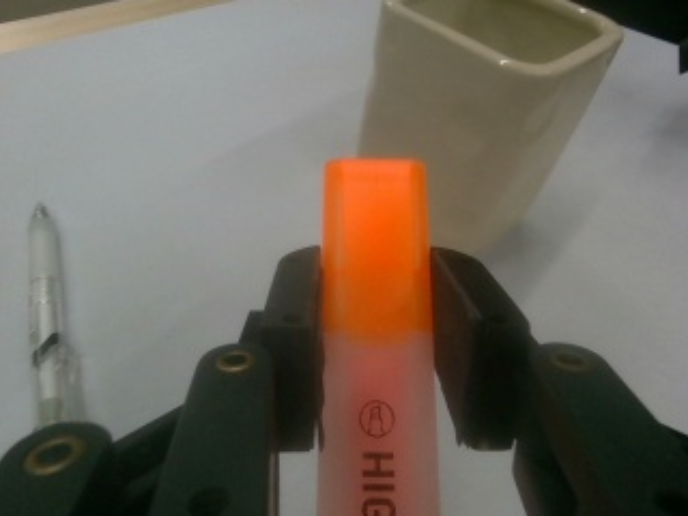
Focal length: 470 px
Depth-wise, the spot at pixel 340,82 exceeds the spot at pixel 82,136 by 0.078 meters.
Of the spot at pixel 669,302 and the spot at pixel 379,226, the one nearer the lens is the spot at pixel 379,226.
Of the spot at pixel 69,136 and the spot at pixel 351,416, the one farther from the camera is the spot at pixel 69,136.
